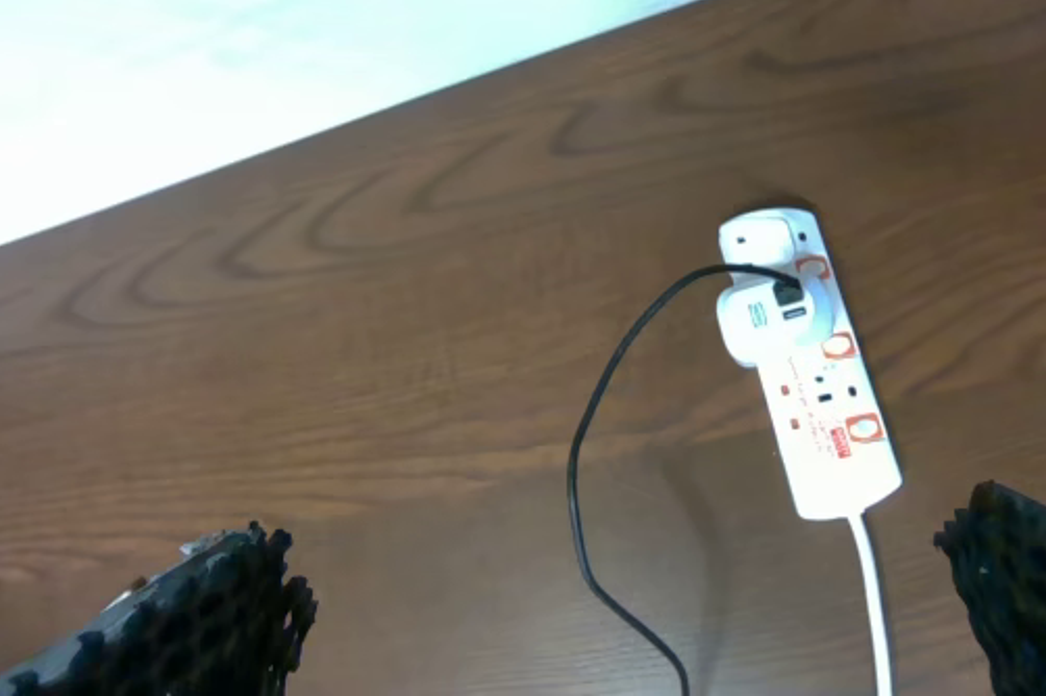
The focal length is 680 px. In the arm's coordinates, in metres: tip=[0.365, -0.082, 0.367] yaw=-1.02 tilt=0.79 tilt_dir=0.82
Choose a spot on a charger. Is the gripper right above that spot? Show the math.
Charger: pixel (578, 465)
Where the gripper would land: (745, 549)
Gap right in the picture ≈ -0.115 m
Gap up in the picture ≈ 0.055 m
Picture right, in the arm's axes = (cos(yaw), sin(yaw)) = (cos(-1.02), sin(-1.02)) = (0.523, -0.852)
Picture up, in the arm's axes = (-sin(yaw), cos(yaw)) = (0.852, 0.523)
Move = gap right × picture right + gap up × picture up = -0.115 × (0.523, -0.852) + 0.055 × (0.852, 0.523) = (-0.013, 0.127) m
Goal = tip + move = (0.365, -0.082) + (-0.013, 0.127) = (0.352, 0.045) m
Distance to move = √((-0.013)² + 0.127²) = 0.128 m
Lined up (within 0.02 m)? 0.128 ≥ 0.02, so no
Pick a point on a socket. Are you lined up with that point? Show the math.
Socket: pixel (826, 409)
Where the gripper would land: (745, 549)
Gap right in the picture ≈ 0.056 m
Gap up in the picture ≈ 0.084 m
Picture right, in the arm's axes = (cos(yaw), sin(yaw)) = (cos(-1.02), sin(-1.02)) = (0.523, -0.852)
Picture up, in the arm's axes = (-sin(yaw), cos(yaw)) = (0.852, 0.523)
Move = gap right × picture right + gap up × picture up = 0.056 × (0.523, -0.852) + 0.084 × (0.852, 0.523) = (0.101, -0.004) m
Goal = tip + move = (0.365, -0.082) + (0.101, -0.004) = (0.466, -0.086) m
Distance to move = √(0.101² + (-0.004)²) = 0.101 m
Lined up (within 0.02 m)? 0.101 ≥ 0.02, so no
